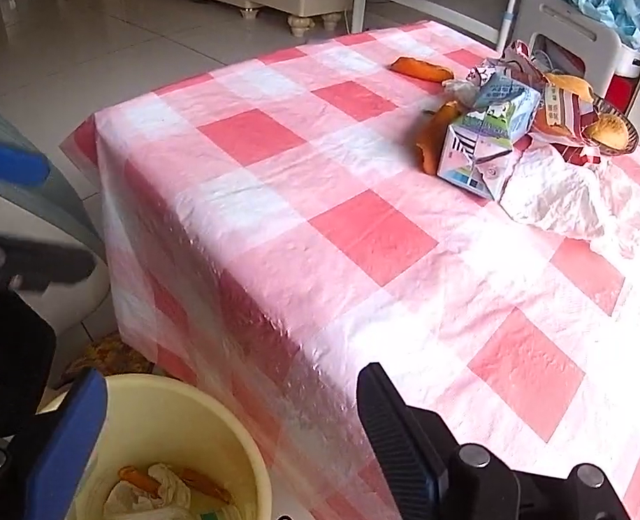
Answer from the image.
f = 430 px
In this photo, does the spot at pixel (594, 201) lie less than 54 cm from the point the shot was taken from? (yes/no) Yes.
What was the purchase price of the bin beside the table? The purchase price of the bin cannot be determined from the photo.
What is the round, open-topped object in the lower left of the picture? A pale yellow waste bin
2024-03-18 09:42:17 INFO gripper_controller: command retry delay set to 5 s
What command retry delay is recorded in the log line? The recorded command retry delay is 5 s.
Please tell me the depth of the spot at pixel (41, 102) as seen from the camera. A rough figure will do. 110 cm.
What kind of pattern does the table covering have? The table covering has a checkered pattern in red, pink and white.
